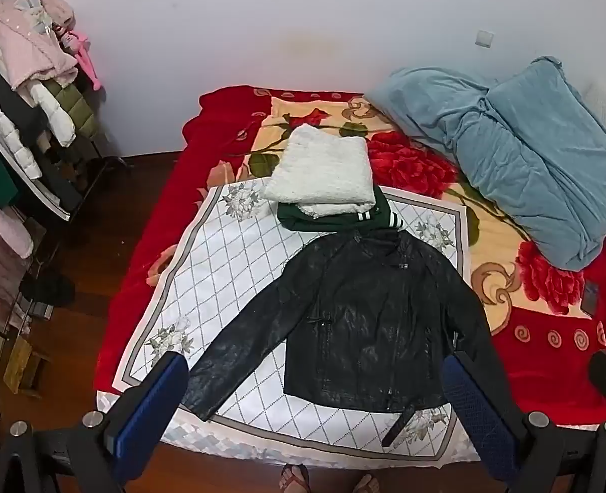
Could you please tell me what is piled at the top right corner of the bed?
A crumpled pale blue quilt
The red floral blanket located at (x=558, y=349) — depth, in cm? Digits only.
74.4
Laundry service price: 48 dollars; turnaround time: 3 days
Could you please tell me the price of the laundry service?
The laundry service costs 48 dollars.
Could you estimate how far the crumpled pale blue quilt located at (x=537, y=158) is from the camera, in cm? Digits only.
95.7
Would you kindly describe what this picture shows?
A black jacket is spread out on a bed beside a small stack of folded clothes, with a crumpled blue quilt at the upper right, a full clothes rack at the left, and two dark gripper jaws in the foreground.
